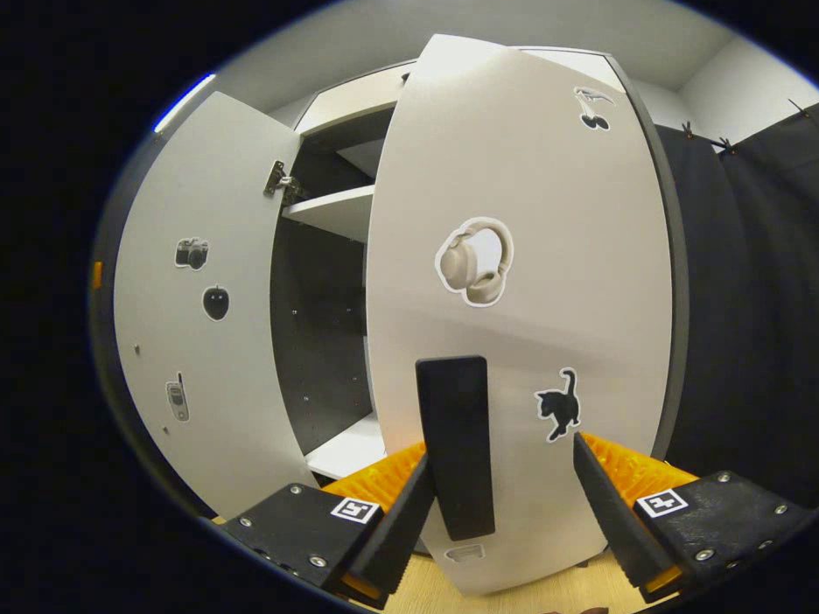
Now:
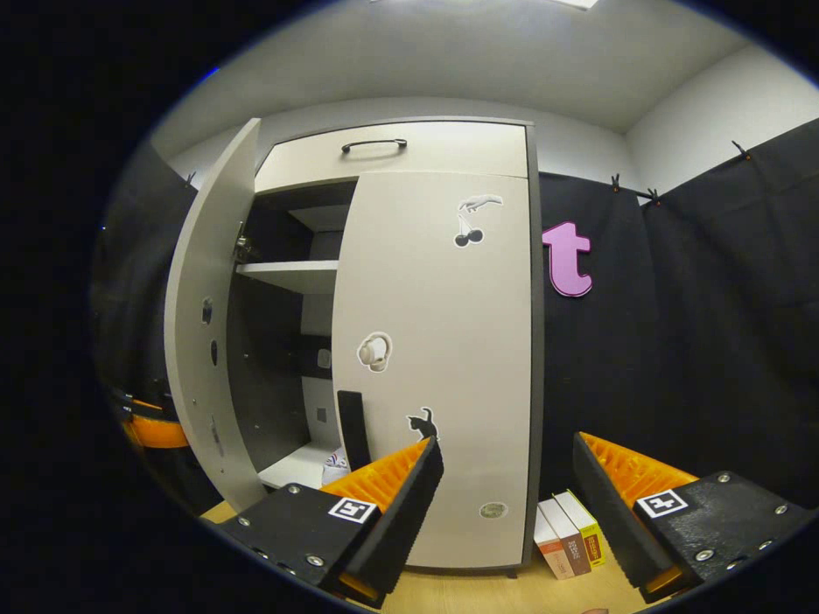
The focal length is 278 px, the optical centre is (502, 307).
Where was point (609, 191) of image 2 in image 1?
[683, 138]
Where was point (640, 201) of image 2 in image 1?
[715, 149]
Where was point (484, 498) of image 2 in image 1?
hidden
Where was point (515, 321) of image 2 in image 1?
[654, 237]
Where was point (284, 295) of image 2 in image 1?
[343, 243]
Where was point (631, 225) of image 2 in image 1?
[711, 171]
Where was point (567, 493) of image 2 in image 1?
hidden
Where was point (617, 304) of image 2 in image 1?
[710, 253]
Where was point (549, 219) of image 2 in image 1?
hidden
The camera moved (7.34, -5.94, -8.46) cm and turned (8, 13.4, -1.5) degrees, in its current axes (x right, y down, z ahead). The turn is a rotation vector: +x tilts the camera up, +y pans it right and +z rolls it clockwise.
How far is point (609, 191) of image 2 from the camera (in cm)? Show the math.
Match in image 1: (683, 138)
Lens distortion: too large to triangulate
Estimated depth ≈ 100.2 cm
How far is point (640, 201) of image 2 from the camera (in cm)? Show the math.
Match in image 1: (715, 149)
Lens distortion: too large to triangulate
Estimated depth ≈ 106.7 cm
